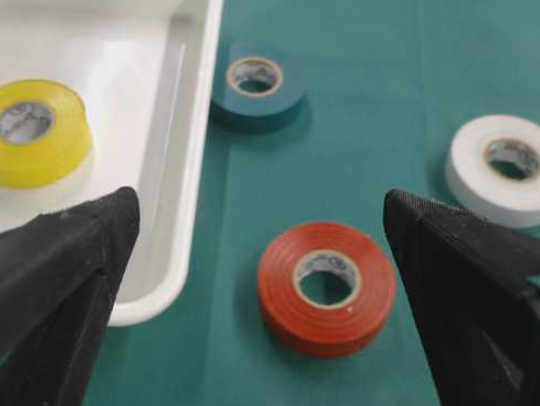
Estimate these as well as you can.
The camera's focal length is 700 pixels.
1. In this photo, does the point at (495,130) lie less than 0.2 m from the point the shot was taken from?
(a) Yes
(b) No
b
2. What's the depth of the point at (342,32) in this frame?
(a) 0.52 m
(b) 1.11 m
a
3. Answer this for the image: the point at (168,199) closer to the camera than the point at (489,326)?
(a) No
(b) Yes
a
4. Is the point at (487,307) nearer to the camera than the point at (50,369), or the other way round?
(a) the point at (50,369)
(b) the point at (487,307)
b
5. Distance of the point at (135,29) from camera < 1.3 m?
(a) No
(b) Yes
b
